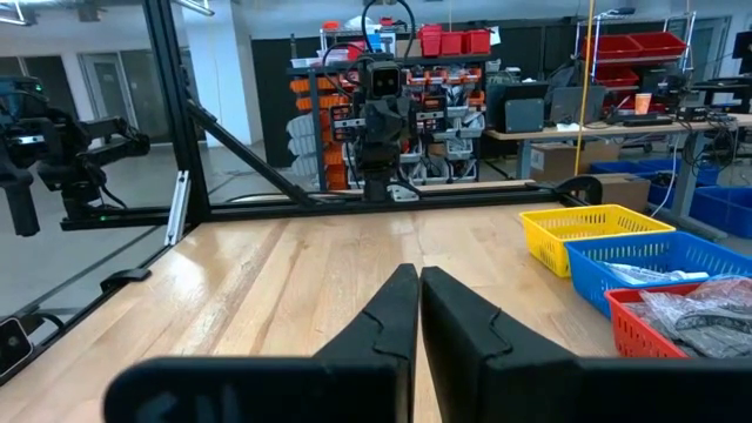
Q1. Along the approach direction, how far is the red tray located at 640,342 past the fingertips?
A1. 153 mm

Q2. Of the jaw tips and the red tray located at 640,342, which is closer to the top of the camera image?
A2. the jaw tips

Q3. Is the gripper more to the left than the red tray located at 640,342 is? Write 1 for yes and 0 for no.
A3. 1

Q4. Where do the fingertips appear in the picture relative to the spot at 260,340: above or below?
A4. above

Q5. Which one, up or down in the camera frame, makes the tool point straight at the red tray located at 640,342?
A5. down

